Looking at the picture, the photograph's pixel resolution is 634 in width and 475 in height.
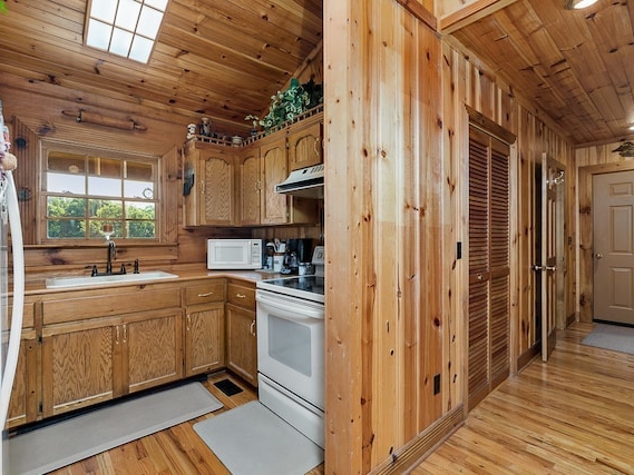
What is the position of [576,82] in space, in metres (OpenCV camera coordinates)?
(2.09, -1.24, 2.69)

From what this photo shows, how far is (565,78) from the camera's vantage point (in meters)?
2.62

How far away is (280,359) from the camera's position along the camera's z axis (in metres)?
2.16

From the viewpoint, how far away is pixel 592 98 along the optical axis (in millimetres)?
2991

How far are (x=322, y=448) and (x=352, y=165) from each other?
1585 mm

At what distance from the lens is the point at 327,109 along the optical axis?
1.53 m

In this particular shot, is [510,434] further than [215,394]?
No

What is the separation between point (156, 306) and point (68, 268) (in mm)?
894

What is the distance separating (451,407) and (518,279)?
4.50ft

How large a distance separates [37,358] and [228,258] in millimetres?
1544

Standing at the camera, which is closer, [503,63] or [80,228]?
[503,63]

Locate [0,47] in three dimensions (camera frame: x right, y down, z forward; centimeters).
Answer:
(-227, -137, 237)

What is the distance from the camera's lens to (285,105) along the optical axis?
2914 mm

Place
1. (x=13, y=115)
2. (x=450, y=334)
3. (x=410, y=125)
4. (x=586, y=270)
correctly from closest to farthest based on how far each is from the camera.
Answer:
(x=410, y=125) → (x=450, y=334) → (x=13, y=115) → (x=586, y=270)

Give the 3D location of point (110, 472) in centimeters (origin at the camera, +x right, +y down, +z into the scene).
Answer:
(-106, 121, 170)

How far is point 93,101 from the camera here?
2.84 m

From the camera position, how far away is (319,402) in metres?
1.88

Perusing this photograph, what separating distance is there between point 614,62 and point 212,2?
3.00 m

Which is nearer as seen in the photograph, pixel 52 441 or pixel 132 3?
pixel 52 441

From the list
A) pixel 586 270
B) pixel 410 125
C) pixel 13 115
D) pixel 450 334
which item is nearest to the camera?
pixel 410 125

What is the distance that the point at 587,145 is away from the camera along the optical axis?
4397mm

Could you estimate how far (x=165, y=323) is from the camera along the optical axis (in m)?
2.53

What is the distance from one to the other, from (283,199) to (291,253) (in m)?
0.53
